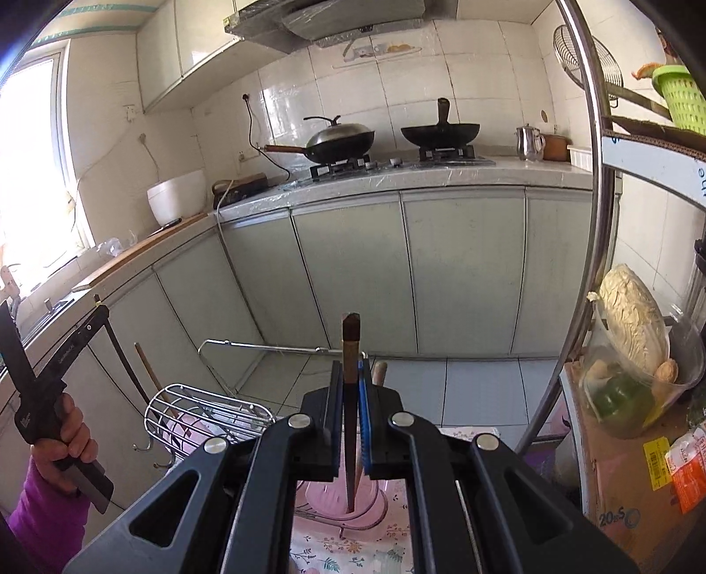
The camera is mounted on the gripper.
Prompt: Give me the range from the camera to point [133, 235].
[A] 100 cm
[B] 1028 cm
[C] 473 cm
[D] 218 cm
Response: A

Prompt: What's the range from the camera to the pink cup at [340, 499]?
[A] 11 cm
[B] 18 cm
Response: B

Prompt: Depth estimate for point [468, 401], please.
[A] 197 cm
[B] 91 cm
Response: B

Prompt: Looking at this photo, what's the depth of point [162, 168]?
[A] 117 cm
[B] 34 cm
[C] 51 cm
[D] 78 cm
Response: A

